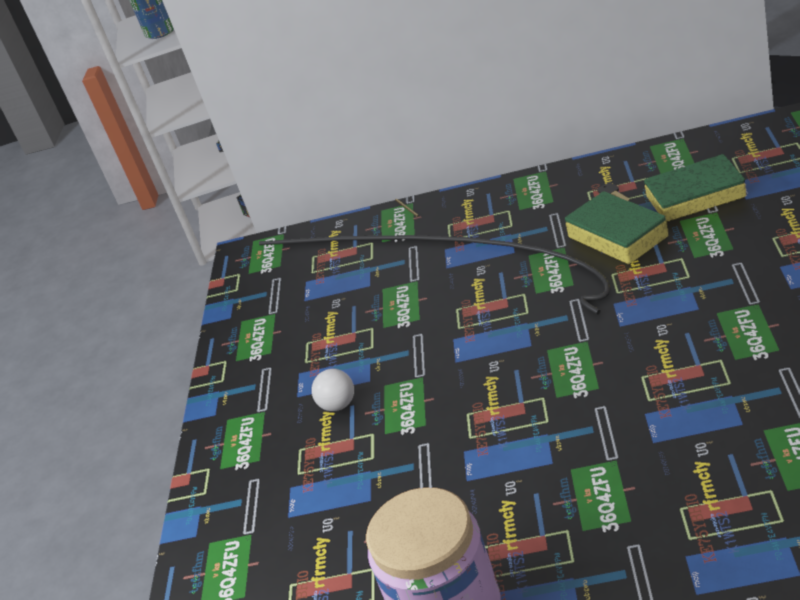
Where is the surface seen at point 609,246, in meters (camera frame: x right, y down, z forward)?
(0.228, -0.058, 1.272)

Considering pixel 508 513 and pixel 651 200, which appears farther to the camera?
pixel 651 200

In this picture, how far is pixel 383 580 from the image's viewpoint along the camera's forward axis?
886 mm

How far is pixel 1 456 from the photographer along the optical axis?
7.873ft

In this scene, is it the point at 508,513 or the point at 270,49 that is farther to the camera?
the point at 270,49

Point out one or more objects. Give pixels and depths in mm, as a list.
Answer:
- sponge (616, 227): 1274 mm

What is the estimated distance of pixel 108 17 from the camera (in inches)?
111.58

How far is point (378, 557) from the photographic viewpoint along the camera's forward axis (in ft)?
2.885

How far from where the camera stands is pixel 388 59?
1632mm

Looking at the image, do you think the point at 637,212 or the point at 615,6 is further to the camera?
the point at 615,6

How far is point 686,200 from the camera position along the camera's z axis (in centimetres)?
129.2

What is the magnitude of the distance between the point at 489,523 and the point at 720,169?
20.94 inches

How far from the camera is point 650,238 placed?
1.265 m

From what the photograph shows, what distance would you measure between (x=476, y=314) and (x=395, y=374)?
0.116 m

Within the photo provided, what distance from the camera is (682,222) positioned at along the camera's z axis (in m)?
1.297

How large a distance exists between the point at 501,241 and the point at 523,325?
0.156 metres

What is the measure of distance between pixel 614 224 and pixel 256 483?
0.477 metres

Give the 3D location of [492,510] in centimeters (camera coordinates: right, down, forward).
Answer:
(8.2, 18.6, 103.3)
